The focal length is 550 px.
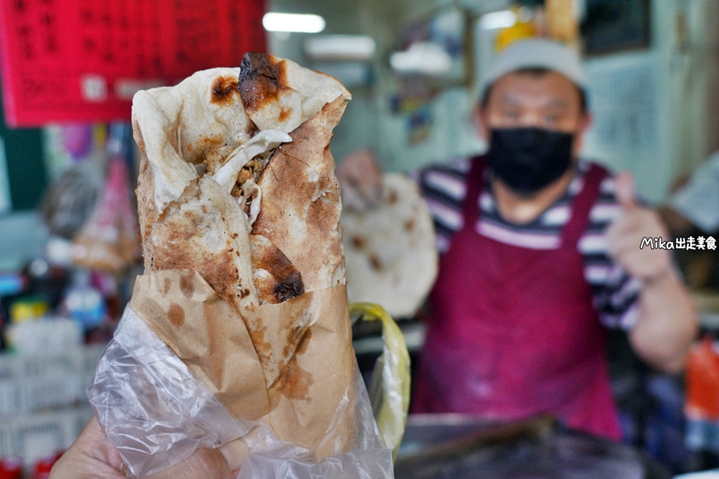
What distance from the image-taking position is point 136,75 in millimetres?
2277

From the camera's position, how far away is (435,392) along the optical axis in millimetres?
3076

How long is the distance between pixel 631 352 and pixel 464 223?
1.42 meters

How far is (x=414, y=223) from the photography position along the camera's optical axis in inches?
94.6

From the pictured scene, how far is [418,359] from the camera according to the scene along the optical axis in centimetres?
397

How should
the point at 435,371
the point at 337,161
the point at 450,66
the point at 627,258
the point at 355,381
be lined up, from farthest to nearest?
the point at 337,161, the point at 450,66, the point at 435,371, the point at 627,258, the point at 355,381

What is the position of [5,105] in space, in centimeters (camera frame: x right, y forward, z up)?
(-139, 215, 53)

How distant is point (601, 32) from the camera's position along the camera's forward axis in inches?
136

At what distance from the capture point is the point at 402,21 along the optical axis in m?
5.31

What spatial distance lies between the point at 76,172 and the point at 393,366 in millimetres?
3031

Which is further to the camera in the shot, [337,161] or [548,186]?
[337,161]

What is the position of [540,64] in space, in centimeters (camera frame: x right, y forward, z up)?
(87, 264, 84)

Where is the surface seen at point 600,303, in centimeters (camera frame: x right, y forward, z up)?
(121, 276, -32)

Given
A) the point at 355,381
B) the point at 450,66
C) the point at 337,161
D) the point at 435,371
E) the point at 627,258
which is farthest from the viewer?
the point at 337,161

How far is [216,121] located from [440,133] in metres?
4.42

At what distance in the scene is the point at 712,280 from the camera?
10.6ft

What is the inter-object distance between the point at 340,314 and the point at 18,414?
257cm

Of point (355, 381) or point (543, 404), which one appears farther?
point (543, 404)

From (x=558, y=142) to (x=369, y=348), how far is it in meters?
2.01

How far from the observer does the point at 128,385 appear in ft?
2.64

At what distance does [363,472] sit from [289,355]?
0.22 metres

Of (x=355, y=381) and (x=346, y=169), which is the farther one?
(x=346, y=169)

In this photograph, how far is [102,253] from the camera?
2.81 metres
